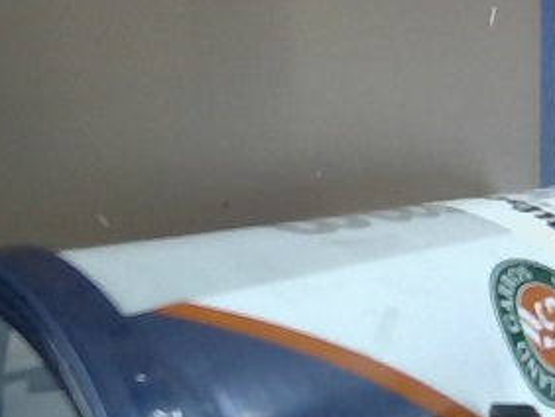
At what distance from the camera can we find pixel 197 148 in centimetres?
20.0

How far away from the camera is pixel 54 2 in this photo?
0.17m

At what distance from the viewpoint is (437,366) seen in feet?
0.48

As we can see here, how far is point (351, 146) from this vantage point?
0.23 meters

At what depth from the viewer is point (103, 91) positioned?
0.596 feet

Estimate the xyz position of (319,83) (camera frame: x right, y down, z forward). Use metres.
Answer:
(0.010, -0.030, 0.224)

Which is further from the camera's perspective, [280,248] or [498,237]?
[498,237]

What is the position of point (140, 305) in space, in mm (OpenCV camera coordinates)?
(-18, 13, 122)

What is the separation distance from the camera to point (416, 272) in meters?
0.16

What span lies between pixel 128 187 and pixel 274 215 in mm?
43

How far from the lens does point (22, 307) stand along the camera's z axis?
4.61 inches

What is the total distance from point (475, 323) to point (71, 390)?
0.248 feet

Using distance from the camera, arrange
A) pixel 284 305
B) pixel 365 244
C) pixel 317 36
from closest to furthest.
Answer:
pixel 284 305 → pixel 365 244 → pixel 317 36

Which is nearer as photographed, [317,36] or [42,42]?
[42,42]

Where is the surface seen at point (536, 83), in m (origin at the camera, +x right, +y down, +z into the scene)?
(0.081, -0.039, 0.294)

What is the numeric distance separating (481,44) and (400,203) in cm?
5.6

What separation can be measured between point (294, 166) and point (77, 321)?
0.11 m

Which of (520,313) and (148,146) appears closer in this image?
(520,313)

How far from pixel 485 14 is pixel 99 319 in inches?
7.41

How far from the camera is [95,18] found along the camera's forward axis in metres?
0.18

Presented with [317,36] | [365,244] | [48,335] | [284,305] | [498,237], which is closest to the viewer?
[48,335]

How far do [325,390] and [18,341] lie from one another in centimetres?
5.6

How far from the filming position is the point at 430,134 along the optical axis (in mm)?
258
